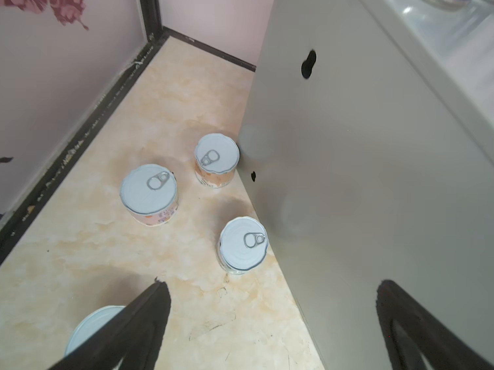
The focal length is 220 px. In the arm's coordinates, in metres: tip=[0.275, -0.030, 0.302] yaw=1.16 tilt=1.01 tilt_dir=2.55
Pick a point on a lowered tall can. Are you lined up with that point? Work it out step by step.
Lowered tall can: at (148, 186)
Spot straight below the gripper: (218, 302)
Offset right in the image ≈ -0.120 m
Offset up in the image ≈ 0.138 m
Image right, in the arm's axes = (cos(yaw), sin(yaw)) = (cos(1.16), sin(1.16)) = (0.399, 0.917)
Image up, in the arm's axes = (-sin(yaw), cos(yaw)) = (-0.917, 0.399)
Move = offset right × image right + offset up × image up = -0.120 × (0.399, 0.917) + 0.138 × (-0.917, 0.399) = (-0.174, -0.055) m
New position = tip + move = (0.275, -0.030) + (-0.174, -0.055) = (0.101, -0.085) m
Distance to move = √((-0.174)² + (-0.055)²) = 0.182 m
Lined up (within 0.02 m)? 0.182 ≥ 0.02, so no
